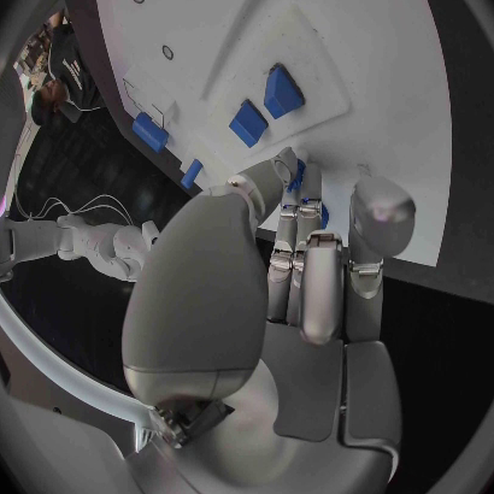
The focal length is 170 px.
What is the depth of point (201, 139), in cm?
19.5
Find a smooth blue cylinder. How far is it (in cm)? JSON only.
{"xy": [143, 124], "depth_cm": 21.1}
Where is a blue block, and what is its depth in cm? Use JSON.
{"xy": [282, 93], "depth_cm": 7.3}
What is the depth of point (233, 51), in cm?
8.5
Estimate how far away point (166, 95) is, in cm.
14.8
